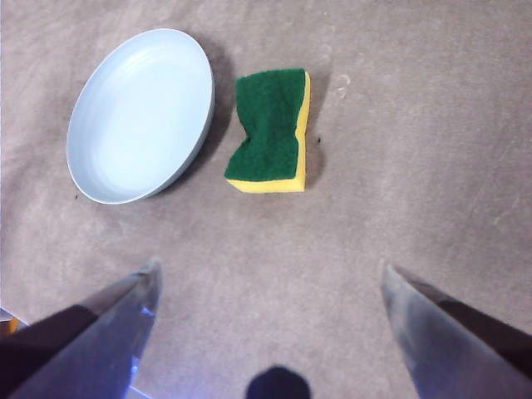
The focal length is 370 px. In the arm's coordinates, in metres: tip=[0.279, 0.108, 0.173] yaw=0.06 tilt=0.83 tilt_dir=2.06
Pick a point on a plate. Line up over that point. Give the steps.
Plate: pixel (141, 116)
Going straight down, the gripper lands at: (362, 308)
Offset right in the image ≈ -0.231 m
Offset up in the image ≈ 0.213 m
Image right, in the arm's axes = (cos(yaw), sin(yaw)) = (cos(0.06), sin(0.06)) = (0.998, 0.060)
Image up, in the arm's axes = (-sin(yaw), cos(yaw)) = (-0.060, 0.998)
Move = offset right × image right + offset up × image up = -0.231 × (0.998, 0.060) + 0.213 × (-0.060, 0.998) = (-0.243, 0.199) m
Goal = tip + move = (0.279, 0.108) + (-0.243, 0.199) = (0.036, 0.307) m
Length of the move = √((-0.243)² + 0.199²) = 0.314 m
Already lined up (within 0.02 m)? 0.314 ≥ 0.02, so no
